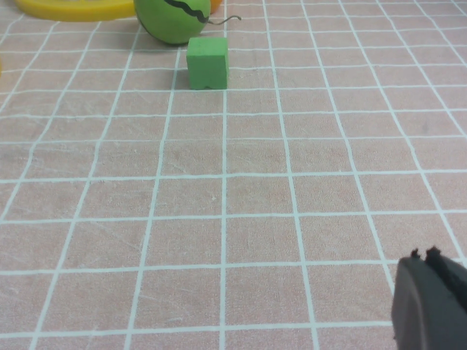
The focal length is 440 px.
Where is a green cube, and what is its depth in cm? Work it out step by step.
Position in the image: (206, 63)
Opposite edges: (207, 37), (207, 89)
Span in pixels = 89 − 37 = 52 px
Real span ≈ 4.6 cm
Distance from the camera = focal length × real span / span in pixels = 440 × 4.6 / 52 = 38.9 cm
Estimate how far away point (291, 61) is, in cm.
44.3
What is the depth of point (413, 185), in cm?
31.4
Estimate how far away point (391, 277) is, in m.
0.257
